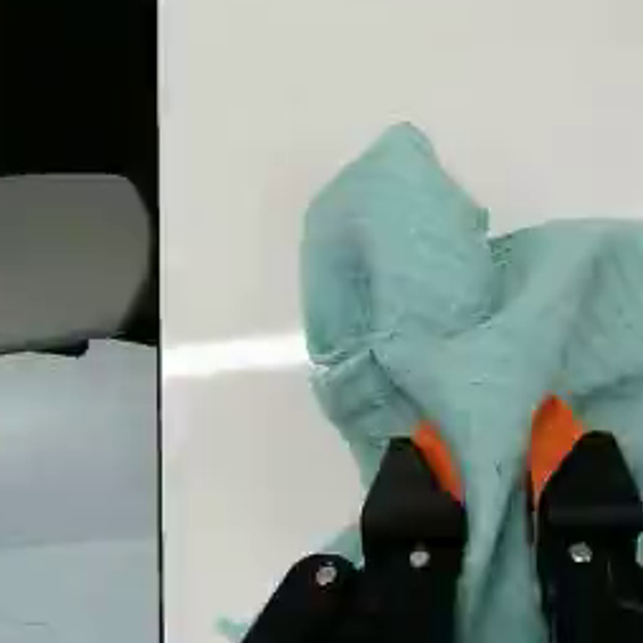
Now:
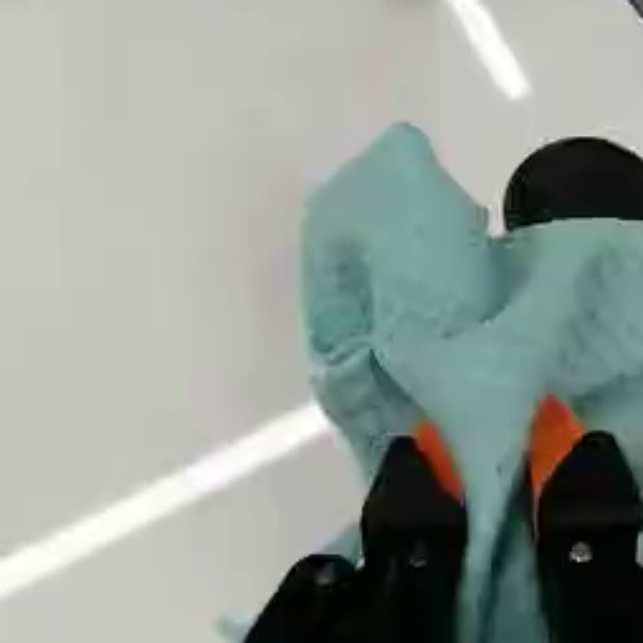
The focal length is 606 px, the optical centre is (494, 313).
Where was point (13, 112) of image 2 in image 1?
out of view
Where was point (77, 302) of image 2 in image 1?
[595, 138]
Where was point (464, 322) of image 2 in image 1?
moved
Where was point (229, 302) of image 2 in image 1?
out of view
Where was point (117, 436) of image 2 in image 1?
hidden
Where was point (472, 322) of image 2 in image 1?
moved
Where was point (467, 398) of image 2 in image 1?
moved
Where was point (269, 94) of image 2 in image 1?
out of view
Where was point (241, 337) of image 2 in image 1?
out of view
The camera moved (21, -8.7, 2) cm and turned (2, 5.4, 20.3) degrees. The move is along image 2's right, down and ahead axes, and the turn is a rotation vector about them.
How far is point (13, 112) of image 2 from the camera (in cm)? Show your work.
Same point in image 1: out of view, so can't triangulate
Depth ~ 35.0 cm
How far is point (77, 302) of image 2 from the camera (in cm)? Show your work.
Same point in image 1: (595, 138)
Lens distortion: small
Without the rotation = (595, 138) rotated by (-2, -5.4, -20.3) degrees = (476, 148)
Shift in x = 476 - 77 = 399 px
Pixels from centre = 476 - 494 = -18 px
Depth = (focal length * move right - pixels from centre * move ahead) / shift = (606 * 21 - (-18) * 2) / 399 = (12726 - (-36)) / 399 = 12762 / 399 = 32.0 cm
